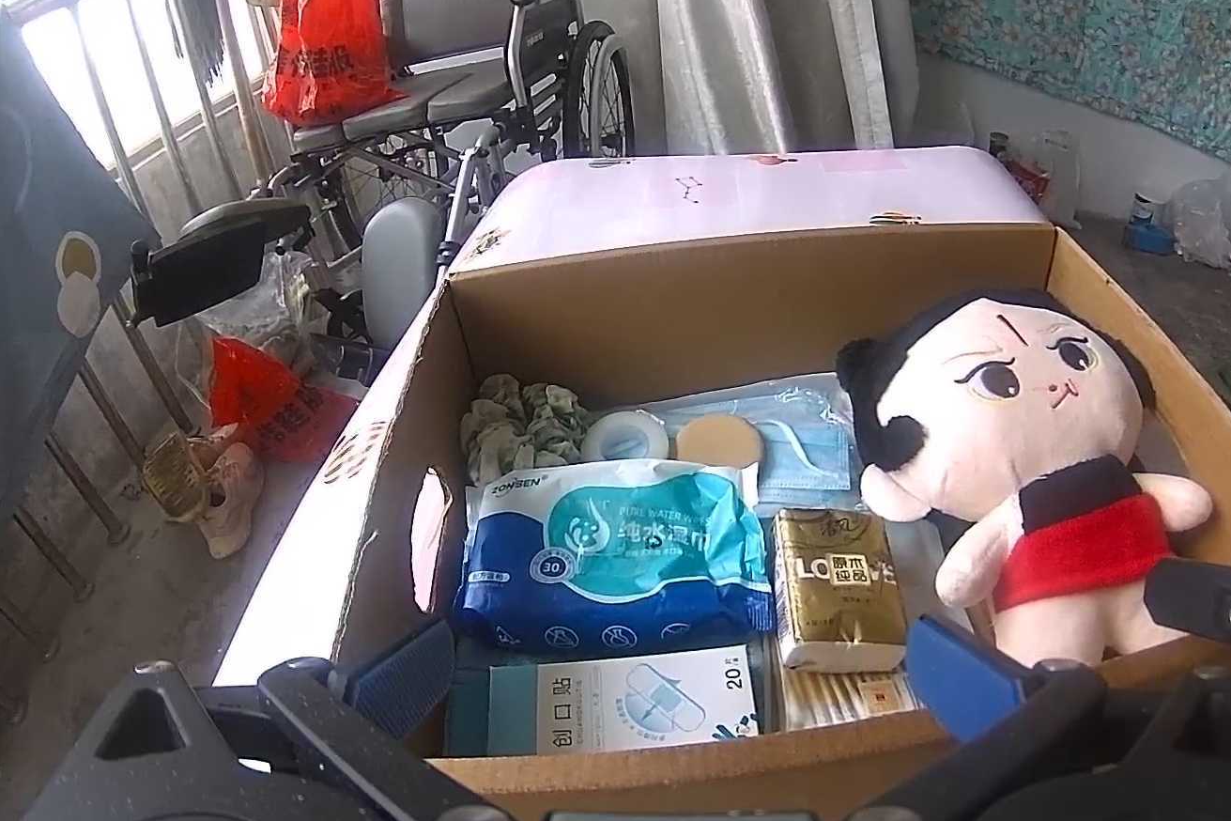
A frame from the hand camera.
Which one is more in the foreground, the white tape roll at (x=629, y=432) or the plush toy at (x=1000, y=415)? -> The plush toy is nearer the lens.
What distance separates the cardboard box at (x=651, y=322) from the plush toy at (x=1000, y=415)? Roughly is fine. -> roughly 208 millimeters
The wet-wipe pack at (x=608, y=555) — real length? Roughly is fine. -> That's around 141 millimeters.
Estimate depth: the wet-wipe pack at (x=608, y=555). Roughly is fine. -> 318 millimeters.
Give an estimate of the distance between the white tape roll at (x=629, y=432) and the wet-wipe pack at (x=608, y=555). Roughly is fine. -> My estimate is 106 millimeters.
